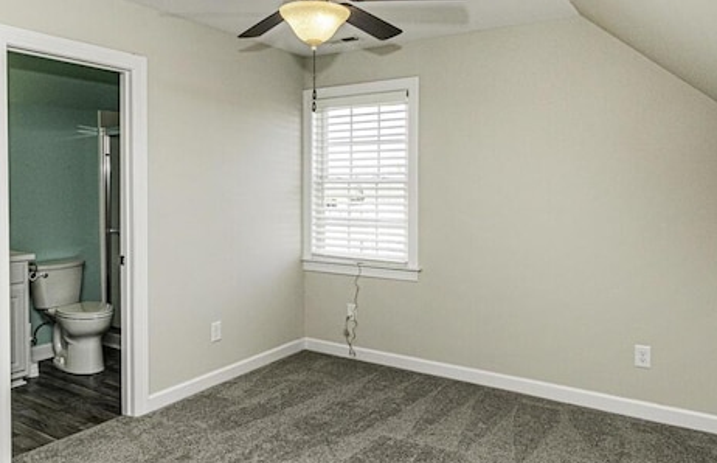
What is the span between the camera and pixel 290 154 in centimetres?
468

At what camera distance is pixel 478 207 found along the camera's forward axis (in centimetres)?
411

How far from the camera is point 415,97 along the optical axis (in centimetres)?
428

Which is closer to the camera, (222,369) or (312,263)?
(222,369)

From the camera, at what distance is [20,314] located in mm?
4012

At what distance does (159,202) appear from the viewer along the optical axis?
3.54m

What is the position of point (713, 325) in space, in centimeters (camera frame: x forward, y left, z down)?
(346, -197, 52)

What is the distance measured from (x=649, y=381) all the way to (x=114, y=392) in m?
3.38

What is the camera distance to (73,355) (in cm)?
428

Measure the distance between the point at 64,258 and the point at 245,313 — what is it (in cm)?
171

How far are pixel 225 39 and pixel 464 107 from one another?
1.71 metres

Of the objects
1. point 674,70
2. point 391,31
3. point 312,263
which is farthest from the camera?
point 312,263

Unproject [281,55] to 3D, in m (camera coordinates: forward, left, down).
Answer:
(4.50, 0.60, -1.36)

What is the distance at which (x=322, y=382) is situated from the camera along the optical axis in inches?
162

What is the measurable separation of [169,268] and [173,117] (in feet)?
3.09

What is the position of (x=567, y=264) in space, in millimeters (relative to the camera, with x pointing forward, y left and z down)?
(3836, -1308, 206)

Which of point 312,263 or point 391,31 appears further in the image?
point 312,263

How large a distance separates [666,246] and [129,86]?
3.24m

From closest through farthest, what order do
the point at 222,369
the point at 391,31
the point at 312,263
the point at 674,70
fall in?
the point at 391,31
the point at 674,70
the point at 222,369
the point at 312,263

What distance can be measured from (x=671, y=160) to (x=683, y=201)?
0.78 feet

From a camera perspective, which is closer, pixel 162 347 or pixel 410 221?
pixel 162 347

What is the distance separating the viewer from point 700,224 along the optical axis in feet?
11.3

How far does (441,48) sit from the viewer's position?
4175mm
